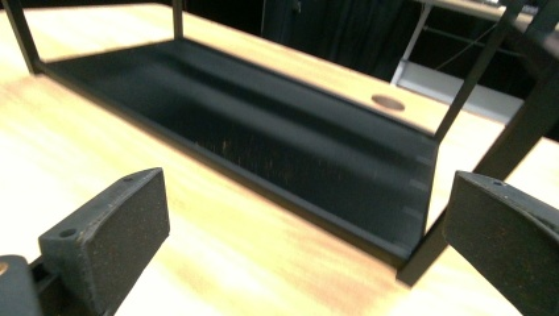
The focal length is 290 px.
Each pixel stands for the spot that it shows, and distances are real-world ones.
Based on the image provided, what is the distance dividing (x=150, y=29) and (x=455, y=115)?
342 mm

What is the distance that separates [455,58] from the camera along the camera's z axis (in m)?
1.316

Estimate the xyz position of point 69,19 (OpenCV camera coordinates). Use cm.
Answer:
(-23.7, -15.9, 32.1)

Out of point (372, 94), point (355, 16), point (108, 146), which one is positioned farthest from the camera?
point (355, 16)

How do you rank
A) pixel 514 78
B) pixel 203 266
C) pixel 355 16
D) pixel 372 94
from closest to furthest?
pixel 203 266, pixel 372 94, pixel 514 78, pixel 355 16

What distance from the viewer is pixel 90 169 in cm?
13.8

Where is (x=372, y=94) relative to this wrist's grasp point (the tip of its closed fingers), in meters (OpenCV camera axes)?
(0.094, -0.080, 0.202)

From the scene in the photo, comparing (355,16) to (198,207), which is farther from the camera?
(355,16)

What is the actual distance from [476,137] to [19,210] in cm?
33.1

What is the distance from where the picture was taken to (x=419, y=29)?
1.330m

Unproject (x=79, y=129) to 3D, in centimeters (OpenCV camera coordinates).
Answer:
(-11.2, -1.7, 16.0)

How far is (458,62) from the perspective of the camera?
131.5 cm

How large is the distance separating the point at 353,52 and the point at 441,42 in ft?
1.683

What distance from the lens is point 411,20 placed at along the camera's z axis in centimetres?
144.4

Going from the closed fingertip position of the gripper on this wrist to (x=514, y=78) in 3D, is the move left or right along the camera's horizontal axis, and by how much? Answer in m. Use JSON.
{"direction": "right", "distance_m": 1.069}

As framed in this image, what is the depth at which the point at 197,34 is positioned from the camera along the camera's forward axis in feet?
1.217

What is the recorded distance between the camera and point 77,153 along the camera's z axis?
5.71 inches

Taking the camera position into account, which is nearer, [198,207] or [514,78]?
[198,207]

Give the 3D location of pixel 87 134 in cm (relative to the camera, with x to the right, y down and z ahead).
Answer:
(-10.6, -1.3, 15.8)

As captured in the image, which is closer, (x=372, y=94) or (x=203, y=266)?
(x=203, y=266)

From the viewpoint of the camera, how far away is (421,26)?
4.280 feet

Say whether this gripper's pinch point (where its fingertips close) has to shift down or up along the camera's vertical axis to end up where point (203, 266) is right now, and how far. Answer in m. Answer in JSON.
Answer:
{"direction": "down", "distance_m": 0.033}

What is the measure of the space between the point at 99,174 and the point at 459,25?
1.510 meters

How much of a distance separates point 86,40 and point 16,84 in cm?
12.2

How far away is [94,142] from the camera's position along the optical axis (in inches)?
6.04

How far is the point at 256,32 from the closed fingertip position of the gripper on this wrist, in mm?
1554

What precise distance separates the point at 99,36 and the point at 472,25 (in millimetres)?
1419
